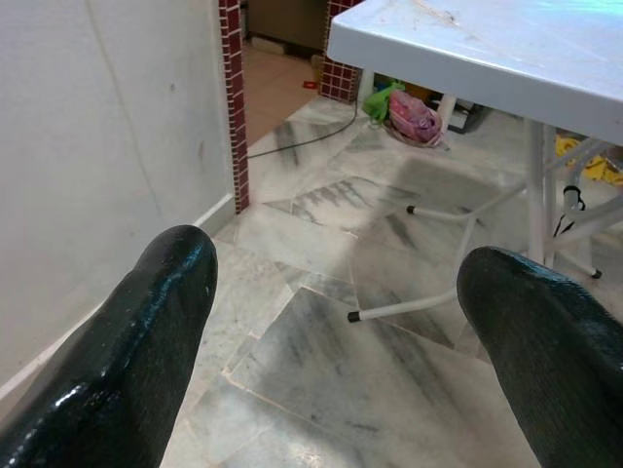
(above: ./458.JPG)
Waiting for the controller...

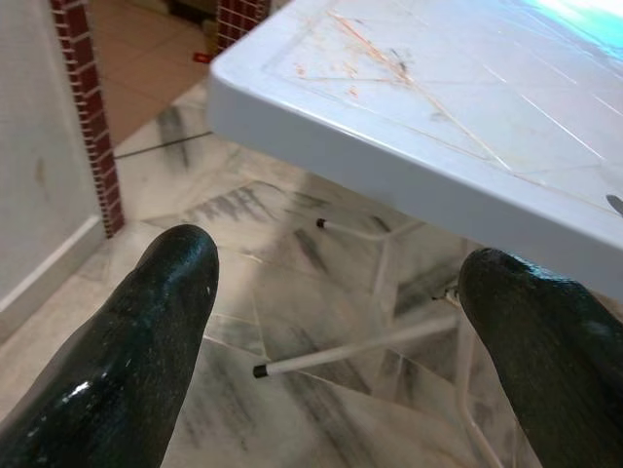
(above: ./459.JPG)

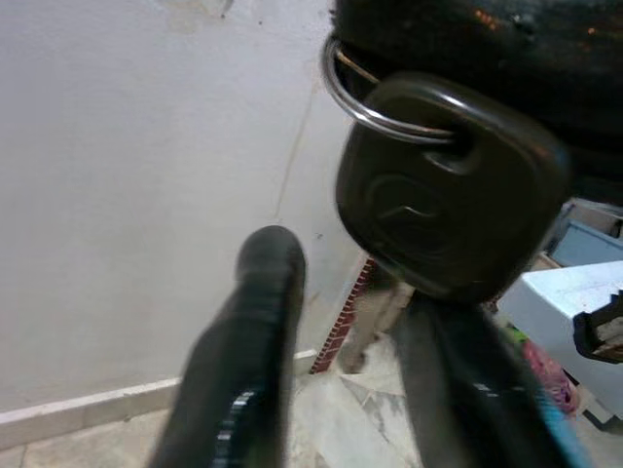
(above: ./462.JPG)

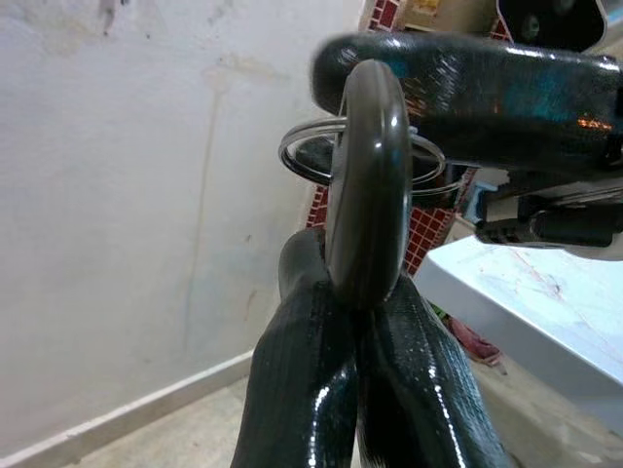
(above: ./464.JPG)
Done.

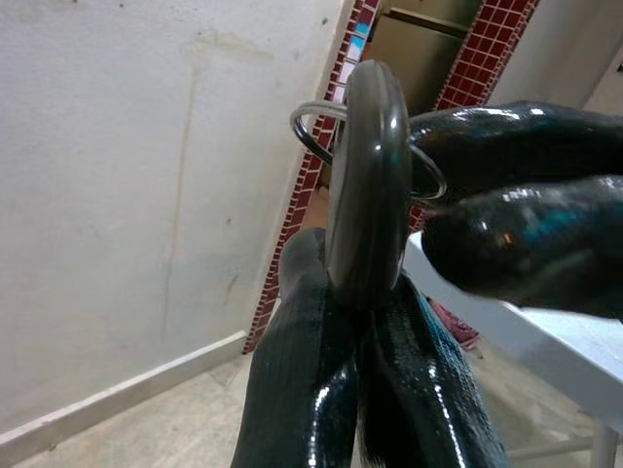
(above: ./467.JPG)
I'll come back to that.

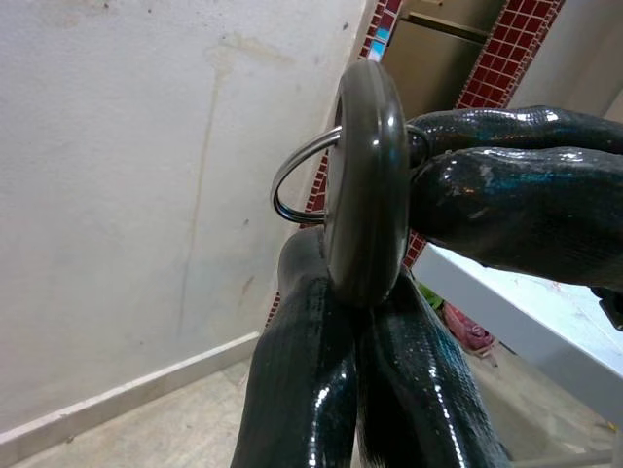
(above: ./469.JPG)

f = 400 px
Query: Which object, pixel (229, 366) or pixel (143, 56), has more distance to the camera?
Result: Pixel (229, 366)
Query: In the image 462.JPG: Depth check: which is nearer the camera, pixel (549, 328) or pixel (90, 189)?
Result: Pixel (549, 328)
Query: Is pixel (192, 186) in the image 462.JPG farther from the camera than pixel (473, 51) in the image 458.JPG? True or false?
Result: True
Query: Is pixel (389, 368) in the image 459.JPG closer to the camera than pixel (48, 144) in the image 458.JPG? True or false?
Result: False
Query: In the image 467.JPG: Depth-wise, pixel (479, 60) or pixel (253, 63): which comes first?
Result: Pixel (253, 63)
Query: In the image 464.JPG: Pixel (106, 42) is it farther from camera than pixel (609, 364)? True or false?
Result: True
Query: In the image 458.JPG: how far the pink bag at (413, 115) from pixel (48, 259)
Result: Approximately 1377 mm
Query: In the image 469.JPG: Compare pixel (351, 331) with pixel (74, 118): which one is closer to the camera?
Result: Pixel (351, 331)
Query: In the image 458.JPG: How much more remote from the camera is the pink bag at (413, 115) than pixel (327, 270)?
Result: Approximately 454 mm
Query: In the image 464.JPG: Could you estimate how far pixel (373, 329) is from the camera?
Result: Approximately 64 mm
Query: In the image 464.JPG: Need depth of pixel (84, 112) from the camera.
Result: Approximately 538 mm
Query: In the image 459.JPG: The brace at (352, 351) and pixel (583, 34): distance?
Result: Approximately 696 mm
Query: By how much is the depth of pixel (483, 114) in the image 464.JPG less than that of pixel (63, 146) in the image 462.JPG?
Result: 448 mm
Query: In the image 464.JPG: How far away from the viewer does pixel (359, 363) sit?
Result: Approximately 65 mm
